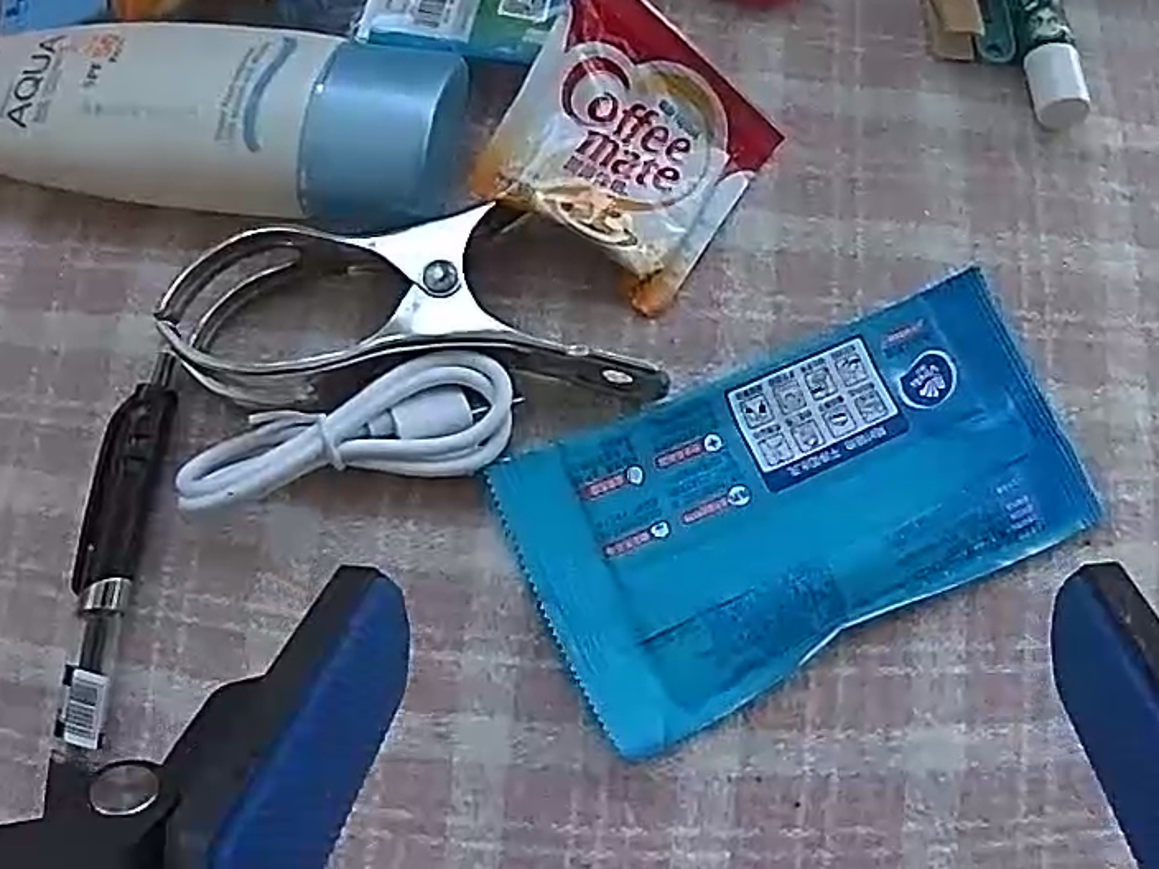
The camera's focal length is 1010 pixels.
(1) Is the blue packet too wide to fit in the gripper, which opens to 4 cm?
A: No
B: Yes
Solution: B
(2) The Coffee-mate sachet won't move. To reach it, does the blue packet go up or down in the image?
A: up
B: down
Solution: A
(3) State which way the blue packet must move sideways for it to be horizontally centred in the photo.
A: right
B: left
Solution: B
